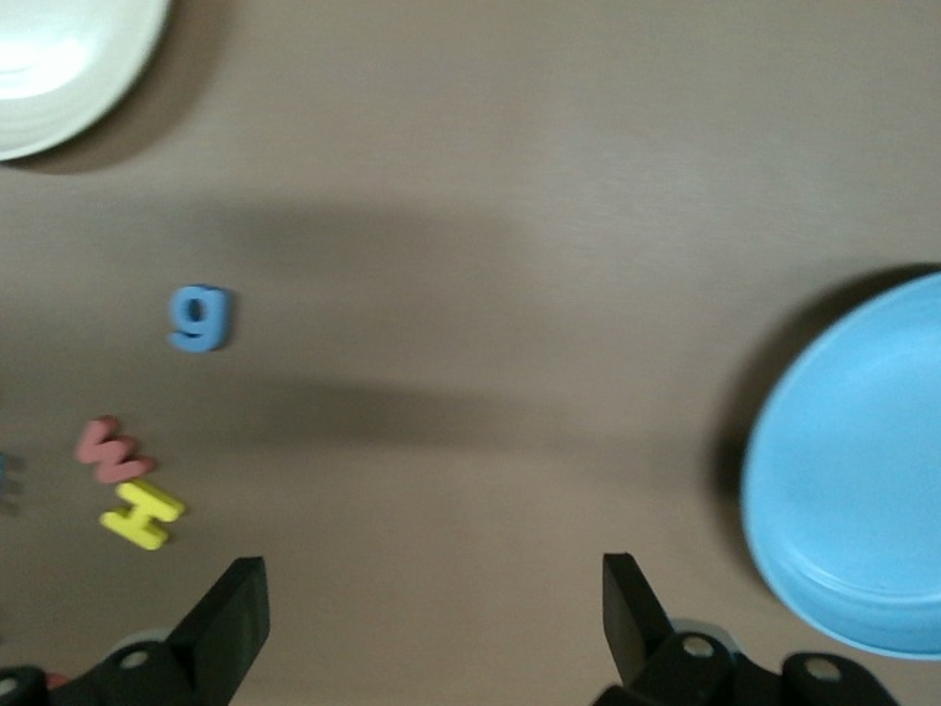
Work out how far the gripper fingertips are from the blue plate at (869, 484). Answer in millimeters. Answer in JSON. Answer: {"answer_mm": 248}
